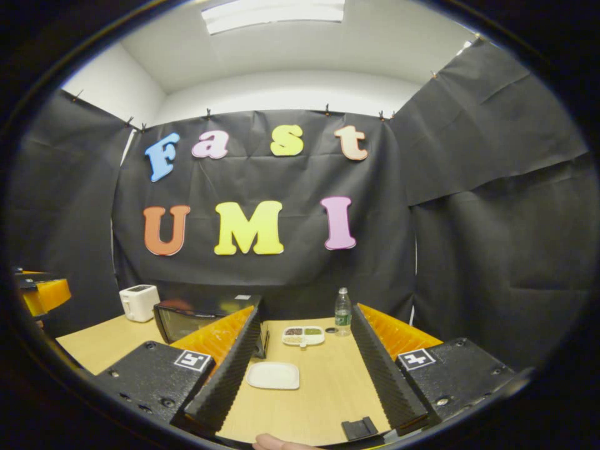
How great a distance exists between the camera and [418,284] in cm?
87.9

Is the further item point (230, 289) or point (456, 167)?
point (230, 289)

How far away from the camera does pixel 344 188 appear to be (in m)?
1.010

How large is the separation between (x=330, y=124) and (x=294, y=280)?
1049mm

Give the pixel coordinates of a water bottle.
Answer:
(342,310)

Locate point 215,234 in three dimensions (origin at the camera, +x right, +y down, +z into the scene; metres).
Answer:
(-0.420, 0.050, 0.940)

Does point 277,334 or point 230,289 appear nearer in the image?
point 277,334

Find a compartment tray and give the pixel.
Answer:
(304, 335)

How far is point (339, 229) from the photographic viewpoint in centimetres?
96.1

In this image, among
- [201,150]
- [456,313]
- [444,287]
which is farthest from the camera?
[201,150]

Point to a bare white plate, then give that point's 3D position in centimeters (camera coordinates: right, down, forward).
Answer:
(274, 375), at (-7.4, 47.8, 40.4)

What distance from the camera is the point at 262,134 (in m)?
1.058

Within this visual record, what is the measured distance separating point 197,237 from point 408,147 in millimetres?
1277

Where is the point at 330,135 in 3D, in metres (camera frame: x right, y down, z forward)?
(0.183, -0.601, 1.074)

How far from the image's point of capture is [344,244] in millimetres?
949

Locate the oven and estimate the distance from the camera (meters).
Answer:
(194, 315), 0.473 meters

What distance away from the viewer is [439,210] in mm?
760

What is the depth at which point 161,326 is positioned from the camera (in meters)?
0.445

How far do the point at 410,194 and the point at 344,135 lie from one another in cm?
54.7

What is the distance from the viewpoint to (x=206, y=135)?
3.401 feet

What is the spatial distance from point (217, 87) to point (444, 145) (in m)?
1.642
